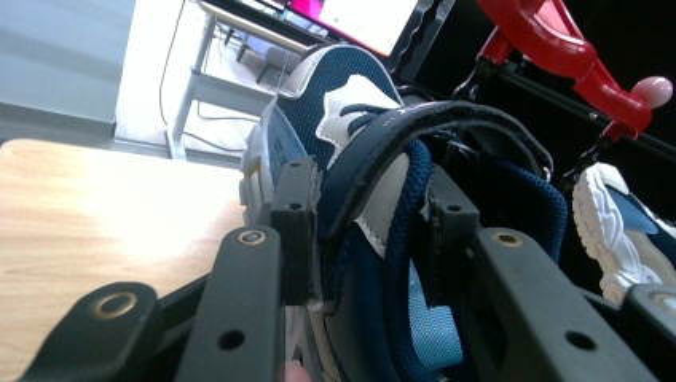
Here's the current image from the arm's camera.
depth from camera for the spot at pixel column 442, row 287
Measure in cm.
8 centimetres or so.
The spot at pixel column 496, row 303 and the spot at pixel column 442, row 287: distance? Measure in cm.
The distance is about 2 centimetres.
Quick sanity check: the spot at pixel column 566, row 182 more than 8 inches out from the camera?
yes
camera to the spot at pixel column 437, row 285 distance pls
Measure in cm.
The depth is 8 centimetres.
